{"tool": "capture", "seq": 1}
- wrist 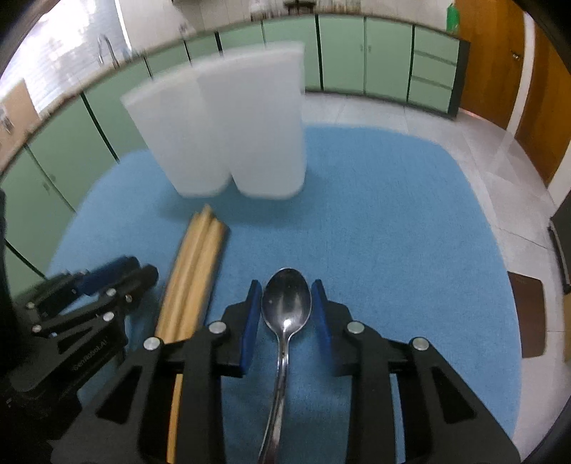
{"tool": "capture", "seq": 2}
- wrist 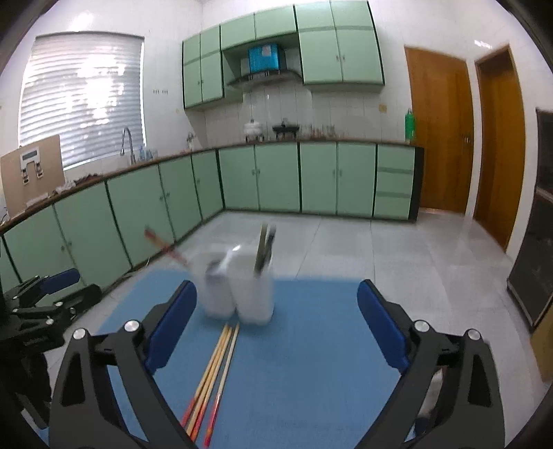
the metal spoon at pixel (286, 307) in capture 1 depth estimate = 12.4 cm.
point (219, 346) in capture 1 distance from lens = 7.1 cm.
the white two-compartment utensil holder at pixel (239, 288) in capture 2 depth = 32.5 cm.
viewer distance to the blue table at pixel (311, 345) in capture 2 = 30.9 cm.
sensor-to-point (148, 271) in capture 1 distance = 14.2 cm.
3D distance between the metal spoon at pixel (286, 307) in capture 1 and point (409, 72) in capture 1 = 187.7 cm.
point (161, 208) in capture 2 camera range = 154.8 cm.
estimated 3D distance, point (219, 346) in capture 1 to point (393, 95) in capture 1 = 195.6 cm.
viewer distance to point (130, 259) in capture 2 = 130.4 cm.
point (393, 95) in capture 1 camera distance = 136.5 cm.
